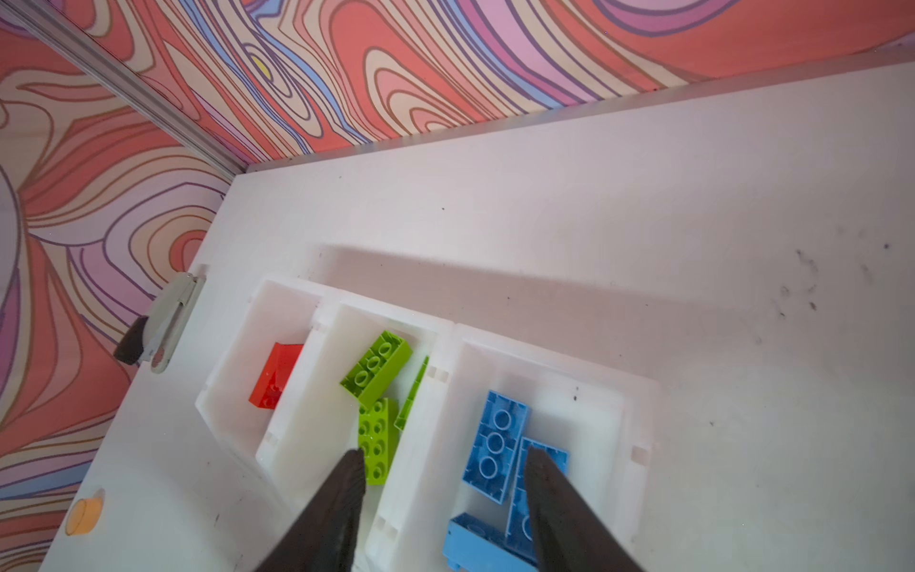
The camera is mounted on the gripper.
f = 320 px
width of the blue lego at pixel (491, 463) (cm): 3.0
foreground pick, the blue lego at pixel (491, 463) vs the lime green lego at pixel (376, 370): blue lego
